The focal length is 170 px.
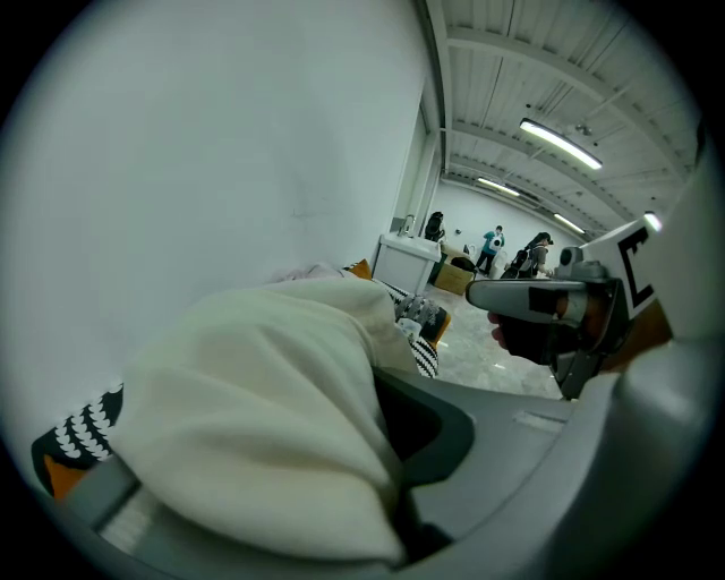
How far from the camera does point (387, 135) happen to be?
32.00 inches

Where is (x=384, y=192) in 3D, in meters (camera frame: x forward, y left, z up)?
(1.101, -0.169, 0.686)

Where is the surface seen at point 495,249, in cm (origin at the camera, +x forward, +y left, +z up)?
(441.0, -417.7, 122.3)

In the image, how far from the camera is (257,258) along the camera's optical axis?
446mm

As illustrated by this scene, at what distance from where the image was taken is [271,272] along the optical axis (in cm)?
51.2

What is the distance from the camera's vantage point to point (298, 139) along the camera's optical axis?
38.7 cm

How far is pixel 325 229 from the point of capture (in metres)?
0.685

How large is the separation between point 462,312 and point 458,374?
4.250 ft

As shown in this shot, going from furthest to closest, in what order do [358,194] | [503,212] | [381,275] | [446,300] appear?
[503,212], [446,300], [381,275], [358,194]

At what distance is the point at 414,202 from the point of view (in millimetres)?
2747

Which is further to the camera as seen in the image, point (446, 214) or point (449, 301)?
point (446, 214)

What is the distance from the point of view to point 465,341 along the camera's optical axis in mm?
1655

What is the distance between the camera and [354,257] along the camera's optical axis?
1.043 metres

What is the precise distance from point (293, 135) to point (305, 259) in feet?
1.397

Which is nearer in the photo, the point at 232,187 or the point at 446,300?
the point at 232,187

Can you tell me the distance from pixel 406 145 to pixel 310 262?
4.204 ft

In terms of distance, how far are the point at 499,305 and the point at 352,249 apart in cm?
92.2
